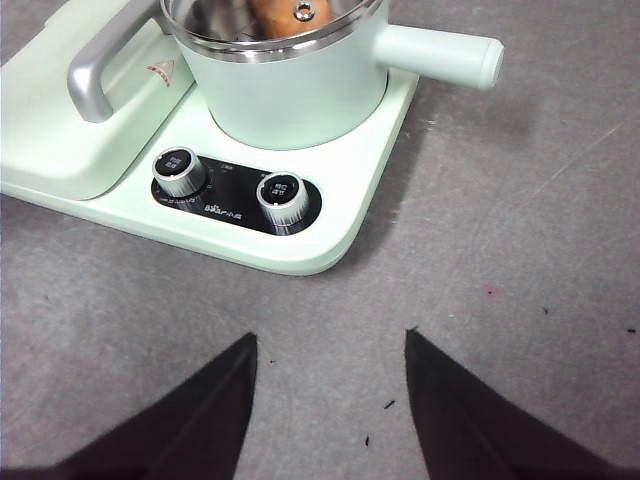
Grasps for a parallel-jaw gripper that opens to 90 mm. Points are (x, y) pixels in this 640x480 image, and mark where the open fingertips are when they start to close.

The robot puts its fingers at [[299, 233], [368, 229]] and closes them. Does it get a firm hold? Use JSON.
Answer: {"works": false, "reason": "misses"}

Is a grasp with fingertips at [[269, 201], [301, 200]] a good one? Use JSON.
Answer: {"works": false, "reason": "too_narrow"}

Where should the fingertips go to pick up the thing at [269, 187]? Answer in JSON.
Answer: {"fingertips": [[247, 214], [321, 191]]}

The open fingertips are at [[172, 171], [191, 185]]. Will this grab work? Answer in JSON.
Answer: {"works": false, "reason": "too_narrow"}

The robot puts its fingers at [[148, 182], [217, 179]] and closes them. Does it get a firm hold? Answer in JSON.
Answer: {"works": true}

